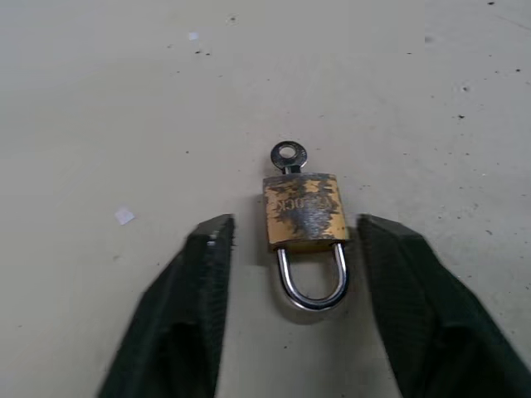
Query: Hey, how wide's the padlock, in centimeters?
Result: 2.3 centimeters
